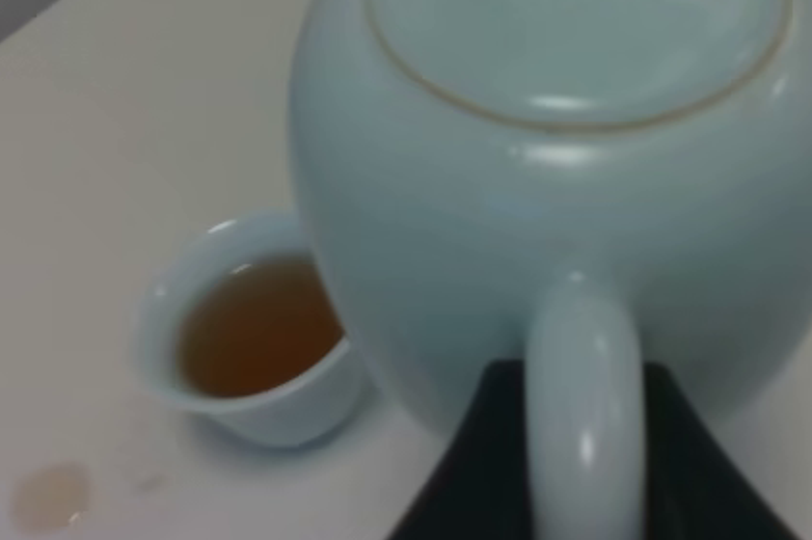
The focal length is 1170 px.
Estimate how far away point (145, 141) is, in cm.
38.5
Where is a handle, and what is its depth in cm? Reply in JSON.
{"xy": [585, 450], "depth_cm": 9.1}
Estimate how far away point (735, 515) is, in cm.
8.9
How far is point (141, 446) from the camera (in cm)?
29.5
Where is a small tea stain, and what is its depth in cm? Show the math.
Position in the image: (54, 494)
Edge pixels: (9, 510), (89, 487)
Apparent size = sqrt((89 - 9)^2 + (510 - 487)^2) = 83 px
Real size: about 2.0 cm
Distance = focal length * real size / apparent size = 1170 * 2.0 / 83 = 28.2 cm
